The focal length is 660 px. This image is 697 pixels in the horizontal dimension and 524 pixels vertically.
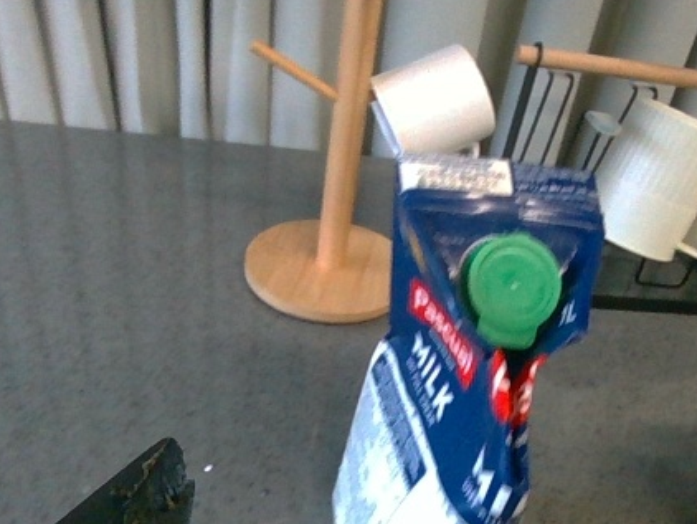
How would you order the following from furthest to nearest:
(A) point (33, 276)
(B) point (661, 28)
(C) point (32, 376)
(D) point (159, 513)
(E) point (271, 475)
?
(B) point (661, 28) > (A) point (33, 276) > (C) point (32, 376) > (E) point (271, 475) > (D) point (159, 513)

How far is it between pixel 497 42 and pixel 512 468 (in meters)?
0.567

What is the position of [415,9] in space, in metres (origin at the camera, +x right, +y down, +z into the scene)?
(0.063, -0.233, 0.624)

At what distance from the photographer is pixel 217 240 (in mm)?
535

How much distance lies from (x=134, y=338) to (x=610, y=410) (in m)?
0.314

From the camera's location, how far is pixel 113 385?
0.388m

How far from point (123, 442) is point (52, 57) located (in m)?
0.434

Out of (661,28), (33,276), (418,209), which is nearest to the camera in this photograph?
(418,209)

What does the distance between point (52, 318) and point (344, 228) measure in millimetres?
202

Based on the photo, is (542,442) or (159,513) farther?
(542,442)

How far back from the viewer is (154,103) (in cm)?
67.4

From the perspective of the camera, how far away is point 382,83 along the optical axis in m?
0.428

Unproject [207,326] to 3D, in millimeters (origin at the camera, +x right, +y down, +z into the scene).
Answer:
(-93, 43, 444)

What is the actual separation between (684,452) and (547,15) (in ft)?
1.390

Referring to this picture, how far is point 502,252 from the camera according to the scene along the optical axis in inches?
7.87

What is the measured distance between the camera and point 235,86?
0.659 metres

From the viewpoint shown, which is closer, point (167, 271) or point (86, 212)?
point (167, 271)

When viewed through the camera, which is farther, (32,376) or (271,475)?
(32,376)

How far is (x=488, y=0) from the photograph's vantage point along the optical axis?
0.634 meters

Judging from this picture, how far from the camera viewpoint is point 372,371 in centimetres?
28.1

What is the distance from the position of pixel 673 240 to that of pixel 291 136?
1.282ft

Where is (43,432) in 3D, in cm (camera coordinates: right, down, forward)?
(-16.1, 9.1, 35.3)

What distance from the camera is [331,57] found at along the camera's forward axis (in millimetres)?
649
